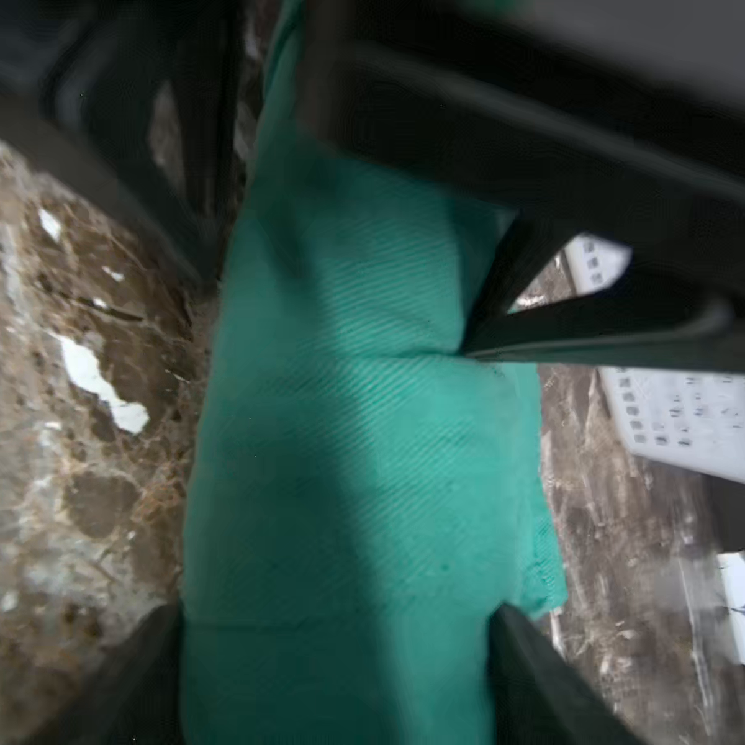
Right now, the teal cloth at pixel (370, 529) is 3.2 centimeters from the gripper tips.
